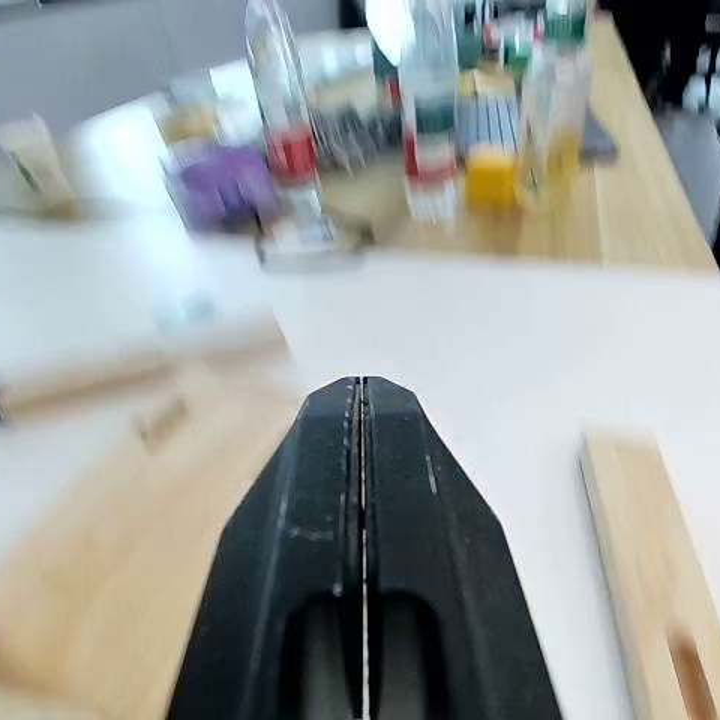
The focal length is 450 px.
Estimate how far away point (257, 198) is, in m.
0.56
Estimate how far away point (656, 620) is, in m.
0.17
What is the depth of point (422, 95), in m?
0.47
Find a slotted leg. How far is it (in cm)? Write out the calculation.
Pixel: (645, 557)
Edges: (607, 588), (701, 567)
Size in the image = sqrt((701 - 607)^2 + (588 - 567)^2) = 96 px
True size ≈ 3.7 cm
Distance = focal length * true size / size in the image = 450 * 3.7 / 96 = 17.3 cm
